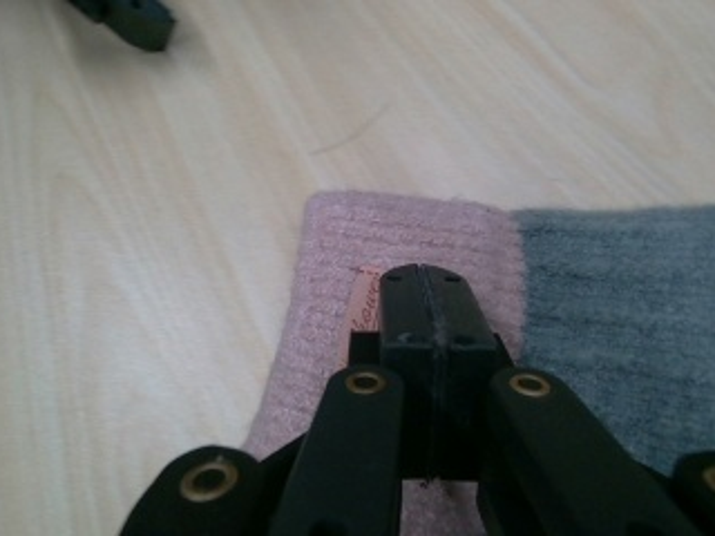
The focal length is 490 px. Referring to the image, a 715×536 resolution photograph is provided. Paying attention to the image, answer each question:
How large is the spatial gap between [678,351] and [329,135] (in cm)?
11.4

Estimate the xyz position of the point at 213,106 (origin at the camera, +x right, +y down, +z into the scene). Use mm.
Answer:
(-49, -55, 165)

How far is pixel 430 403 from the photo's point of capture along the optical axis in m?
0.075

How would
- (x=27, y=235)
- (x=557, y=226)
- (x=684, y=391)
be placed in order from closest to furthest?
(x=684, y=391) → (x=557, y=226) → (x=27, y=235)

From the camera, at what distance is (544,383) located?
7.0cm

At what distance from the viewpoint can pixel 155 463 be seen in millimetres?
120

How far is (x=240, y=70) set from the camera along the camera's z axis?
0.556ft

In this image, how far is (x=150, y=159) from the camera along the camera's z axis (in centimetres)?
15.9

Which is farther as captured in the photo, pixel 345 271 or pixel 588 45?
pixel 588 45

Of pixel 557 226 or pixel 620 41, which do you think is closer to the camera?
pixel 557 226

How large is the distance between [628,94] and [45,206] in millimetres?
186

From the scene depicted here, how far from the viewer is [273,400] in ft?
0.379

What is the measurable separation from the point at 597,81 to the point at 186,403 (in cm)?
15.3

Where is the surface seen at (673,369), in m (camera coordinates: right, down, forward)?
(0.076, 0.025, 0.115)

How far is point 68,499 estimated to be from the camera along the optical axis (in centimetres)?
12.0

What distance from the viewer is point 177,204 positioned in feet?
0.494

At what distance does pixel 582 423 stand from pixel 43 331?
0.463ft

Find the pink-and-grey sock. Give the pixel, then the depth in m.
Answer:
(613, 324), 0.121 m
